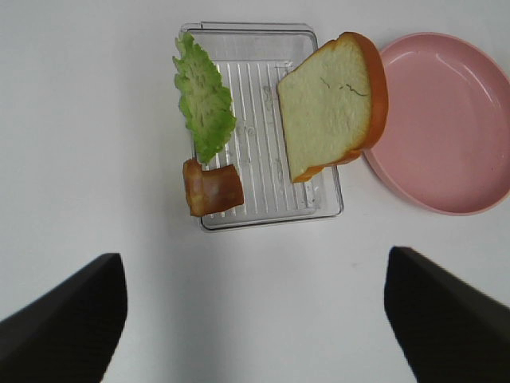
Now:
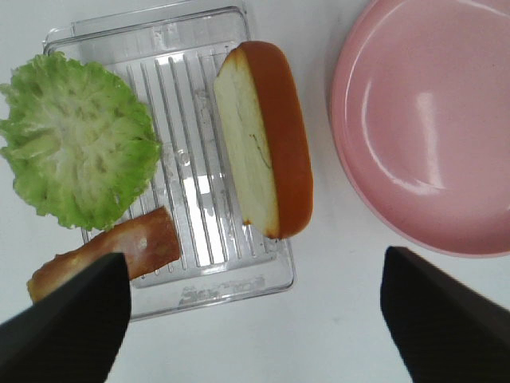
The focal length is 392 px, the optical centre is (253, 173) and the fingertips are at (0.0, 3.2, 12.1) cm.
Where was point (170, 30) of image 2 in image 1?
[260, 41]
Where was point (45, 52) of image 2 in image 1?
[184, 33]
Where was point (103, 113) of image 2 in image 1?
[206, 87]
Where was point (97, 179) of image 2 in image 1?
[200, 129]
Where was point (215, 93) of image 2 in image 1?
[279, 89]
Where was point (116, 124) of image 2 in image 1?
[211, 97]
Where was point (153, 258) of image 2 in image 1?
[224, 201]
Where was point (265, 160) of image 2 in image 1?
[360, 93]
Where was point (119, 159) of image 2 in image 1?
[210, 121]
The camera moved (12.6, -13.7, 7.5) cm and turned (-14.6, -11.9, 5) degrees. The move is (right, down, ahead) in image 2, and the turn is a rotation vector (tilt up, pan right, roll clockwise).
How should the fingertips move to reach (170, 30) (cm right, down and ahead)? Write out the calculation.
In image 1: (260, 41)
Lens distortion: small
With the camera's turn undone = (260, 41) rotated by (14.6, 11.9, -5) degrees = (331, -93)
Parallax in x = 331 − 170 = 161 px
Pixels from centre = 331 − 253 = 78 px
Depth = (focal length × move right − pixels from centre × move ahead) / parallax = (392 × 12.6 − 78 × 7.5) / 161 = (4939.2 − 585) / 161 = 4354.2 / 161 = 27.0 cm
Right of the camera = (x − centre x) × depth / focal length = (170 − 253) × 27.0 / 392 = -5.7 cm
Down from the camera = (y − centre y) × depth / focal length = (30 − 173) × 27.0 / 392 = -9.8 cm
Offset = (right, down, depth) − fingertips = (-5.7, -9.8, 27.0) − (0.0, 3.2, 12.1) = (-5.7, -13.0, 14.9) cm
Between the fingers? no
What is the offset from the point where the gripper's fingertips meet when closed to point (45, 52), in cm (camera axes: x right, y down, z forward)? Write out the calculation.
In image 1: (184, 33)
Lens distortion: small
With the camera's turn undone = (184, 33) rotated by (14.6, 11.9, -5) degrees = (245, -86)
Parallax in x = 245 − 45 = 200 px
Pixels from centre = 245 − 253 = -8 px
Depth = (focal length × move right − pixels from centre × move ahead) / parallax = (392 × 12.6 − (-8) × 7.5) / 200 = (4939.2 − (-60)) / 200 = 4999.2 / 200 = 25.0 cm
Right of the camera ≈ -13.1 cm
Down from the camera ≈ -7.7 cm
Offset = (right, down, depth) − fingertips = (-13.1, -7.7, 25.0) − (0.0, 3.2, 12.1) = (-13.1, -10.9, 12.9) cm
Between the fingers? no
